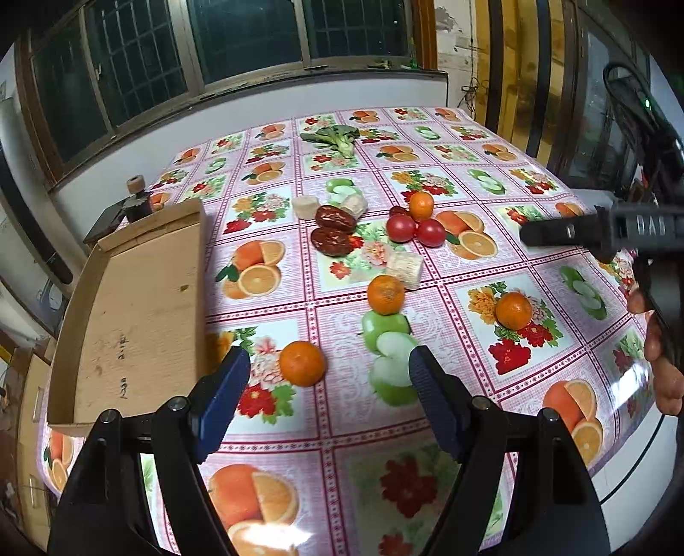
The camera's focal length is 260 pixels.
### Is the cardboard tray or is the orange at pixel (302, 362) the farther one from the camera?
the cardboard tray

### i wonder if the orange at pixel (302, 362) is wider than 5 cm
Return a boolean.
false

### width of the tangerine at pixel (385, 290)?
3.0 cm

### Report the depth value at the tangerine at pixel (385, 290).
20.5 cm

